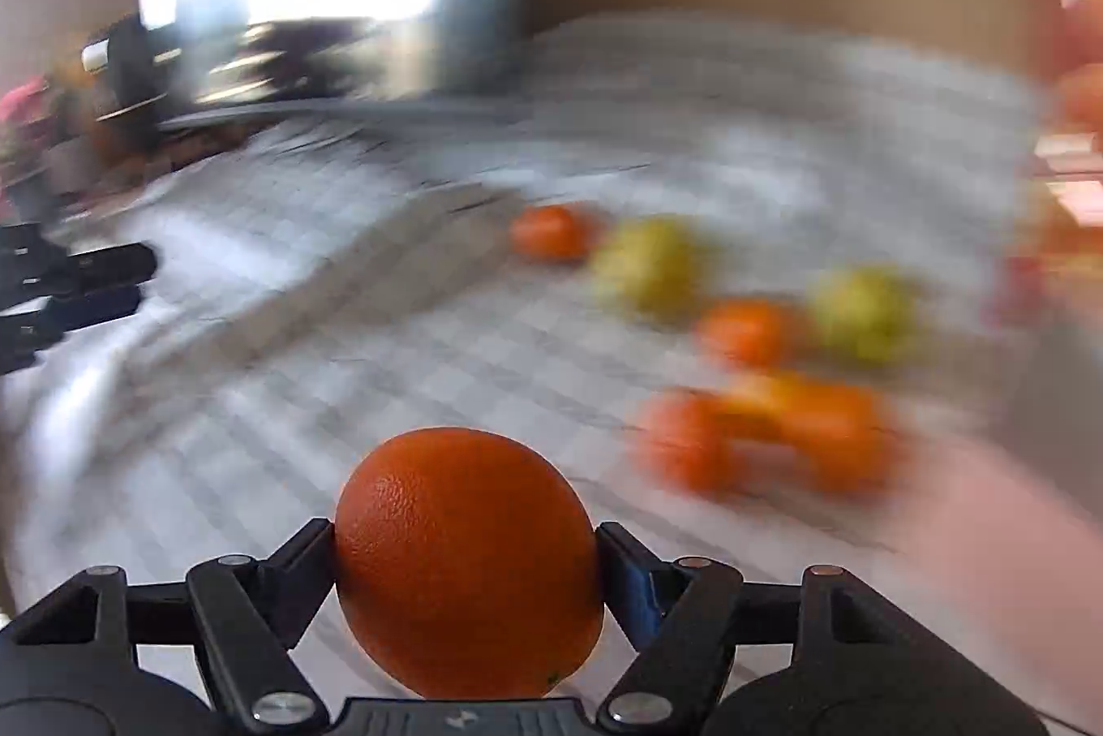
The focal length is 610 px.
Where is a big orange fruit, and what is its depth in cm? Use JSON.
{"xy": [462, 542], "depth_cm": 10.8}
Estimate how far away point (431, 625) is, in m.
0.106
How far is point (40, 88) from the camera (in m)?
0.654
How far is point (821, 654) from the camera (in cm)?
6.0
